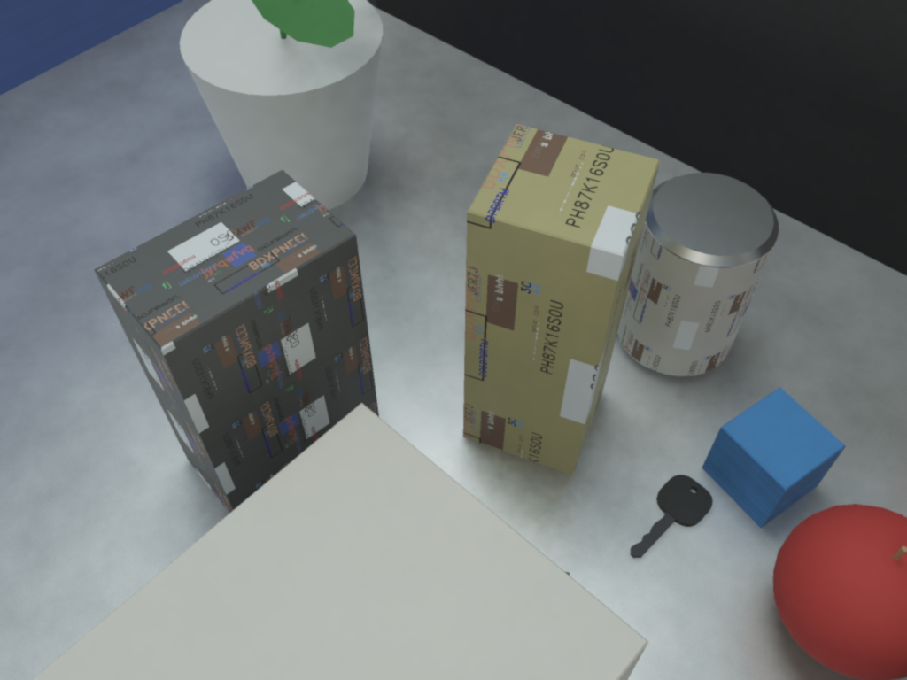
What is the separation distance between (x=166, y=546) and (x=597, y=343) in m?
0.262

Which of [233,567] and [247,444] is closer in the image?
[233,567]

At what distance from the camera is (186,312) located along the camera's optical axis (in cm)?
35.6

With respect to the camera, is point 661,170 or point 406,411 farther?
point 661,170

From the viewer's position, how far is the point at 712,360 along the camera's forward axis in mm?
528

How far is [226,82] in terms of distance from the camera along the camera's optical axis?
53.0 centimetres

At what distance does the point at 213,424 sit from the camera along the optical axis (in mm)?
399

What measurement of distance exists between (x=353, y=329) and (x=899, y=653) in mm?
292

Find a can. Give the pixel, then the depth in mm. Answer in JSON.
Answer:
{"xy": [695, 272], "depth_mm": 462}

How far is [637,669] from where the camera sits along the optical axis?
430mm

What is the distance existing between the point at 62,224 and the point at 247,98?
196 millimetres

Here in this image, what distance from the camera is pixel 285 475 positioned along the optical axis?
396 millimetres

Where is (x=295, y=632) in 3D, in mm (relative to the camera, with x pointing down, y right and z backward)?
(120, -65, -351)

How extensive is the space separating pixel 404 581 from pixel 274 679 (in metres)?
0.065

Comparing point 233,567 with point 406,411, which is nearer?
point 233,567

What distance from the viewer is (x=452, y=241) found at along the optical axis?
0.613 m

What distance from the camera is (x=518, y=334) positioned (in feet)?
1.364

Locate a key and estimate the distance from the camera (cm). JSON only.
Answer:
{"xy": [676, 509], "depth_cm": 48.1}

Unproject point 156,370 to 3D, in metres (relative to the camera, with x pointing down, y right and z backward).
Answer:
(0.014, -0.137, -0.392)
